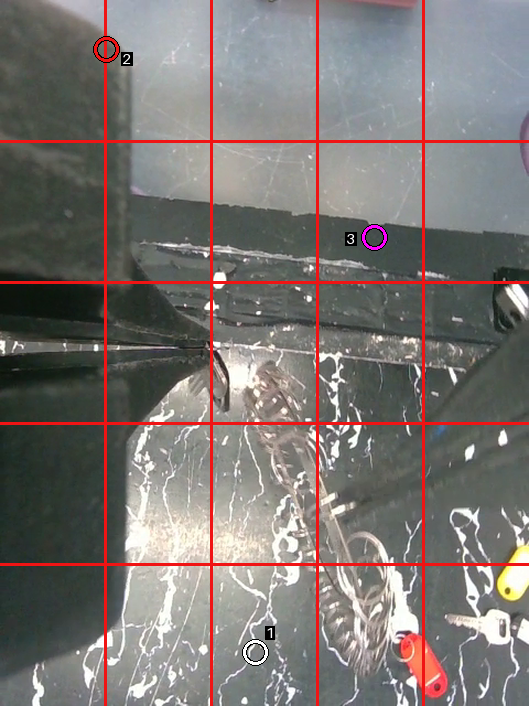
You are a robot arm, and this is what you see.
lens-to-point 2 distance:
3.3 centimeters
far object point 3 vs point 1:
point 3
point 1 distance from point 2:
40.9 centimeters
